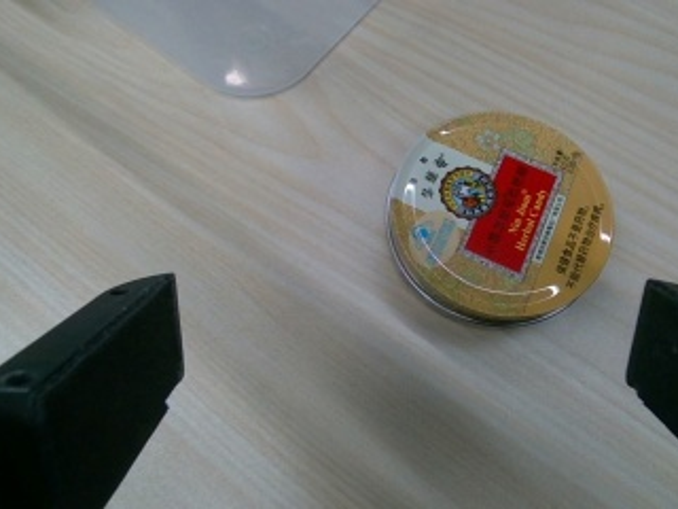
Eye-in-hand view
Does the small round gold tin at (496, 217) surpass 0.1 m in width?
No.
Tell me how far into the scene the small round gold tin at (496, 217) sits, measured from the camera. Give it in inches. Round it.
6 in.
